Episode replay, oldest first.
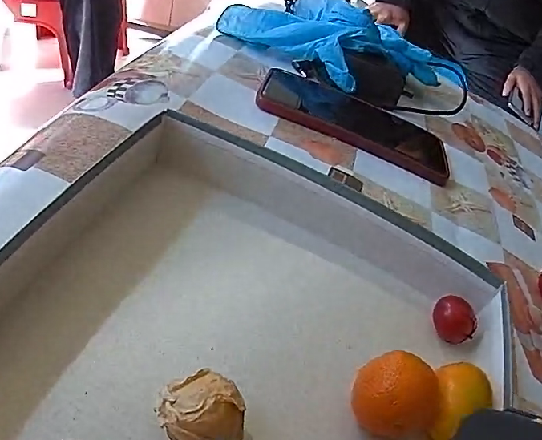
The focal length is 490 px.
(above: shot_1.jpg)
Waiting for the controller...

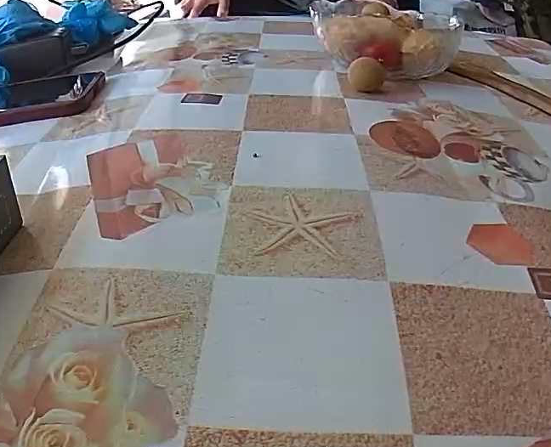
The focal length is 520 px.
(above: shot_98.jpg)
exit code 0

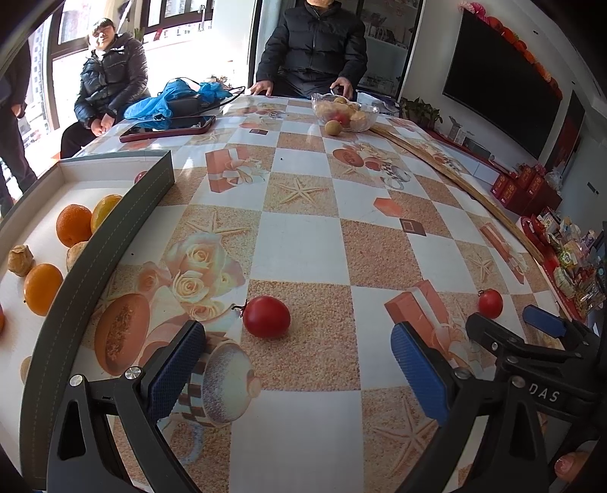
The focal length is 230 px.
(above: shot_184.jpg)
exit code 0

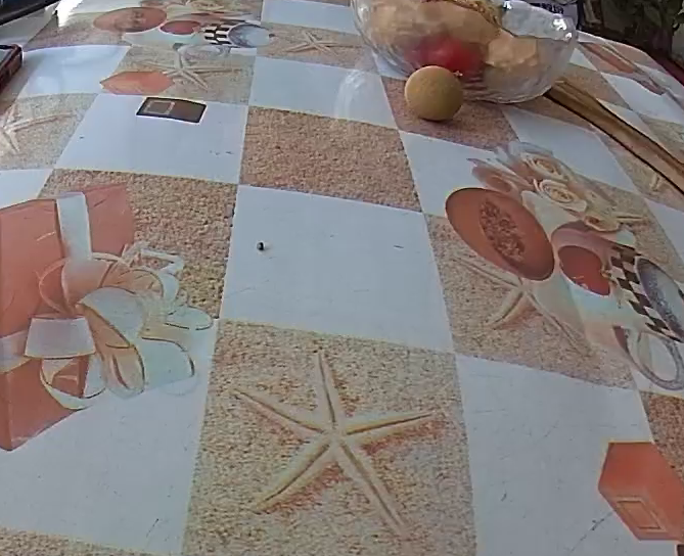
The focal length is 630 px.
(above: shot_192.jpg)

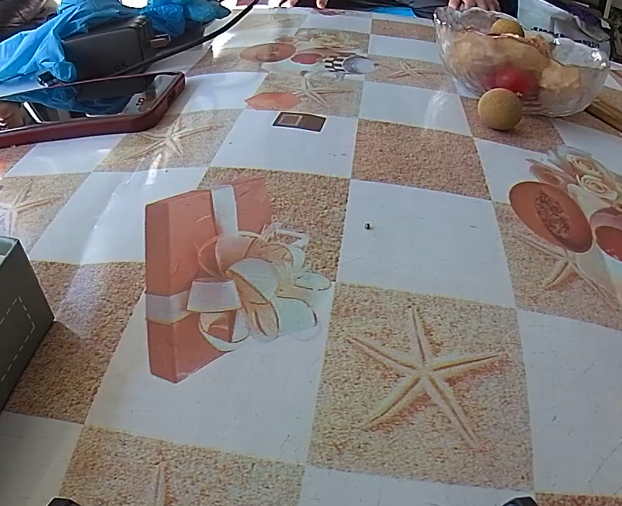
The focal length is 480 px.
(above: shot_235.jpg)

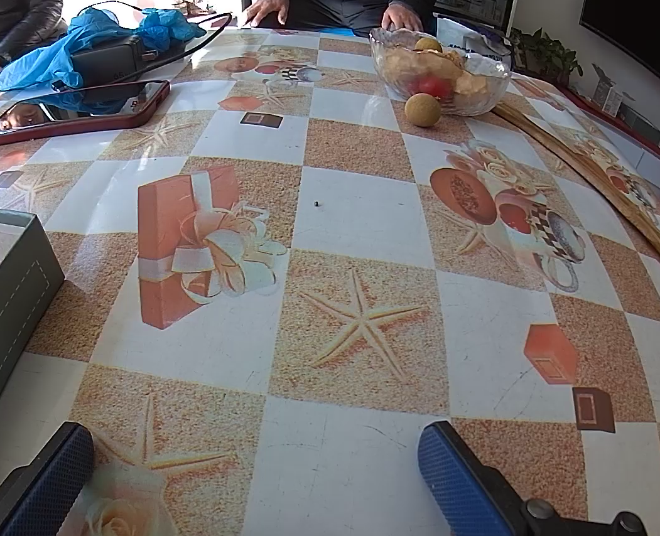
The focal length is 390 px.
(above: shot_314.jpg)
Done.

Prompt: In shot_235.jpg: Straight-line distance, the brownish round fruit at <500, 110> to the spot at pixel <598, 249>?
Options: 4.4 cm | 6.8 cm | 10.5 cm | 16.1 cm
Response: 10.5 cm

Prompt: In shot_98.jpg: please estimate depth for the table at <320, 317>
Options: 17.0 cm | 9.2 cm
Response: 17.0 cm

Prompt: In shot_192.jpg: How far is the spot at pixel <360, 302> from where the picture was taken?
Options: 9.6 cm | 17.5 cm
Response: 17.5 cm

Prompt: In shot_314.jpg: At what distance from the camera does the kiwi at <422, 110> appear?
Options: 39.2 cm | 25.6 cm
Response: 25.6 cm

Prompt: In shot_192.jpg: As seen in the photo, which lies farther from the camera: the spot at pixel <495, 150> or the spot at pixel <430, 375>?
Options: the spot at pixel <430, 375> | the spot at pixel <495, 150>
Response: the spot at pixel <495, 150>

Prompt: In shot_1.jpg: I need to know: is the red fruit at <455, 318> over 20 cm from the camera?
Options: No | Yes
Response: Yes

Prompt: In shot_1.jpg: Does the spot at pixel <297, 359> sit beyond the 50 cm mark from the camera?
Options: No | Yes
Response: No

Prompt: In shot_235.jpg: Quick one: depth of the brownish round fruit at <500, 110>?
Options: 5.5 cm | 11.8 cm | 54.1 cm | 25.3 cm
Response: 25.3 cm

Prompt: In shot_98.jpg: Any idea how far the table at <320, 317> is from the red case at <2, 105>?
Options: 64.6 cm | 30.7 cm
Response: 30.7 cm

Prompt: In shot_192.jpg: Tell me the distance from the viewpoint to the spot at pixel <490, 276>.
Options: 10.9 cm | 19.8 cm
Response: 19.8 cm

